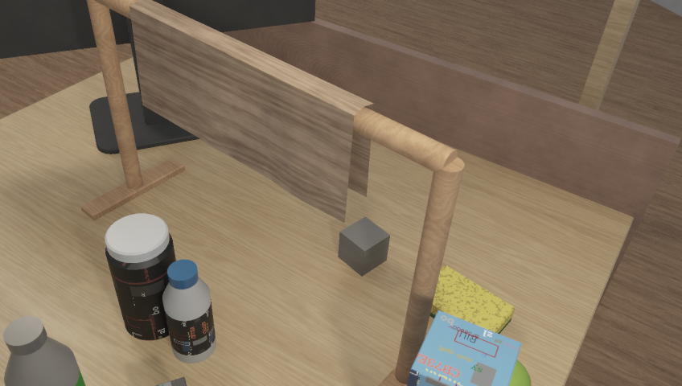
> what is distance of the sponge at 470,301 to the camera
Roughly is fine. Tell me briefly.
Looks like 74 cm.
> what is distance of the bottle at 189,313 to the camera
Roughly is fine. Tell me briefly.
Looks like 63 cm.
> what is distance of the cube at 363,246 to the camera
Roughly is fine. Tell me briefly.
Looks like 78 cm.
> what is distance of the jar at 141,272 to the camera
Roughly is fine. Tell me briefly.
Looks like 63 cm.
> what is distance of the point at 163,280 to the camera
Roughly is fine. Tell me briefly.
Looks like 65 cm.
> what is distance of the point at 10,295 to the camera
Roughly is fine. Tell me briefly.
Looks like 74 cm.
